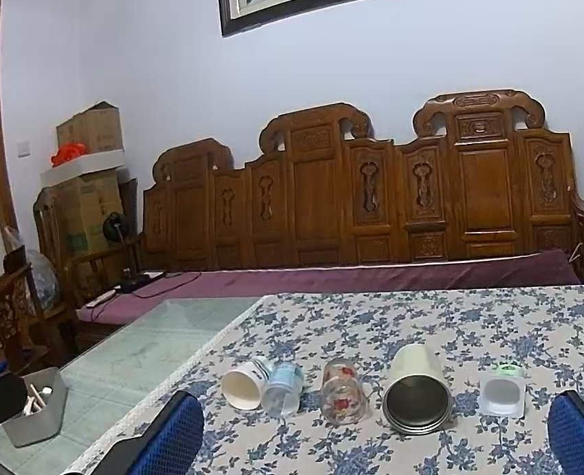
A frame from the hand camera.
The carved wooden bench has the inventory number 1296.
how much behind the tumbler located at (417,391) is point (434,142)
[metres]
1.09 m
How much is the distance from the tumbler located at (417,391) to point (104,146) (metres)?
2.34 m
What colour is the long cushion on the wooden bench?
The long cushion is purple.
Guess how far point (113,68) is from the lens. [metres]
2.36 m
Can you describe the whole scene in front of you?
You are looking at a table with a blue floral cloth, where a row of cups and containers lies on its side. Behind it is a long carved wooden bench with a purple cushion against a pale wall. Cardboard boxes are stacked on the left, near a glass-topped surface holding a small grey container.
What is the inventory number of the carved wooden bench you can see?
The carved wooden bench's inventory number is 1296.
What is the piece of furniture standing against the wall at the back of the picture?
A carved wooden bench.
